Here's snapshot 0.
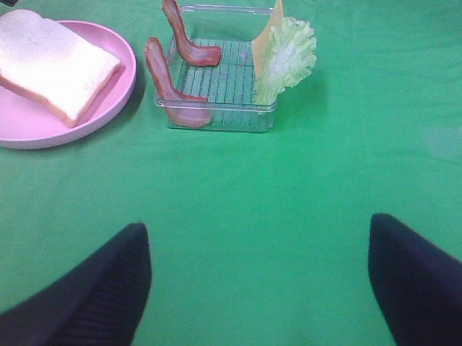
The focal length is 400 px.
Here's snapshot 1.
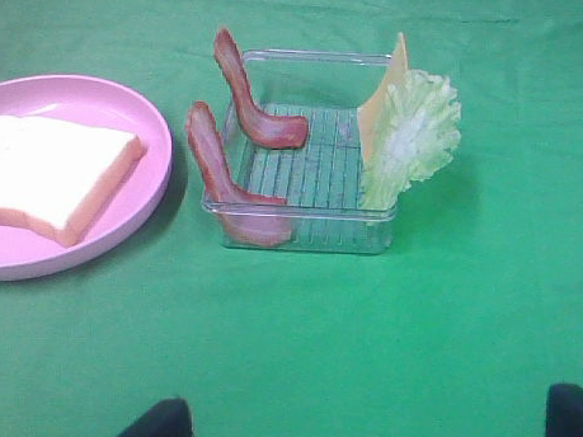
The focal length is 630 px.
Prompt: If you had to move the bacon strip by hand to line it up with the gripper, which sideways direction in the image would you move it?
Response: right

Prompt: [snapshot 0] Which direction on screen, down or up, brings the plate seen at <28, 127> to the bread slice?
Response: up

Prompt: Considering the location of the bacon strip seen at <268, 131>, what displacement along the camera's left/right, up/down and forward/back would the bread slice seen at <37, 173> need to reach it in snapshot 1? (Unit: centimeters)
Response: right 15.7, then up 4.6, then forward 7.0

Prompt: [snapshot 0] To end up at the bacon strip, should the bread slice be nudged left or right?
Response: right

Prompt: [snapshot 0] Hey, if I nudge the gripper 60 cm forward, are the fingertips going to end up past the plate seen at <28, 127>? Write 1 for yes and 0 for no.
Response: 1

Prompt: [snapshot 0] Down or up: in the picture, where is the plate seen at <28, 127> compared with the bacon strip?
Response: down

